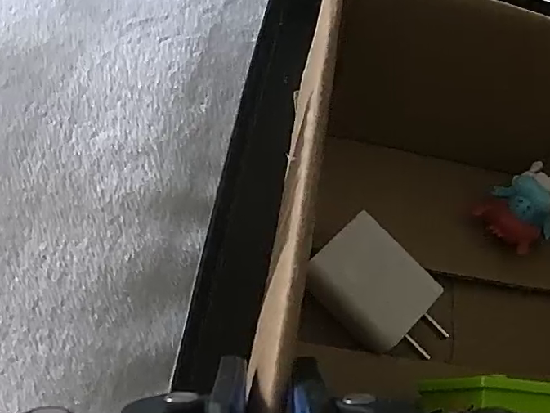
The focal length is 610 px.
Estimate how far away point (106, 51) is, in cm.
32.5
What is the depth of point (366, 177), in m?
0.265
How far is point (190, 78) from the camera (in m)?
0.311
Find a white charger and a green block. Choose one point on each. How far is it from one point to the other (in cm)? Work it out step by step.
White charger: at (366, 279), depth: about 21.7 cm
Green block: at (452, 397), depth: about 17.5 cm
Difference in the image plane: about 3.9 cm
Depth difference = 21.7 - 17.5 = 4.2 cm
Total distance = sqrt(difference in the image plane^2 + depth difference^2) = sqrt(3.9^2 + 4.2^2) = 5.7 cm
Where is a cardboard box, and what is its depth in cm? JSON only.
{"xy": [430, 94], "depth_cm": 24.9}
